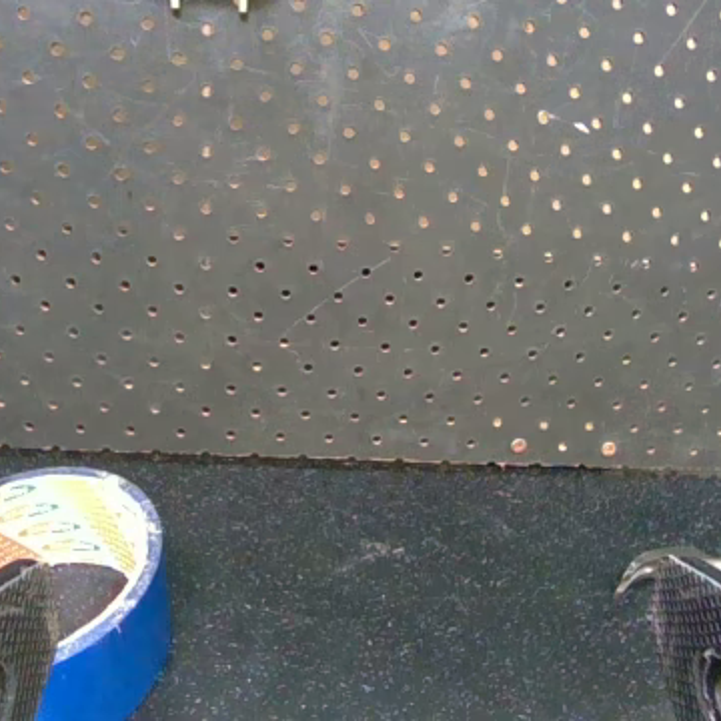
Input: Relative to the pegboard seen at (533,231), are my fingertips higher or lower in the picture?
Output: Lower
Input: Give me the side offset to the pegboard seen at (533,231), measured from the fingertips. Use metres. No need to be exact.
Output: Right 0.08 metres
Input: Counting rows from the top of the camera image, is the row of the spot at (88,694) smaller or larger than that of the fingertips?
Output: Larger
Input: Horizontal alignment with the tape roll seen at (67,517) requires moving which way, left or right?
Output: Left
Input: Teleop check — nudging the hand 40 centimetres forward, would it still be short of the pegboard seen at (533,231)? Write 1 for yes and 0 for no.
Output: 0
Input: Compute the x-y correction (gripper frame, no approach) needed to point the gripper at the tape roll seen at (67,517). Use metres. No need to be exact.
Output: Left 0.12 metres, then down 0.11 metres
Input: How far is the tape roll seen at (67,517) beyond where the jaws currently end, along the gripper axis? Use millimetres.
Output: About 131 millimetres
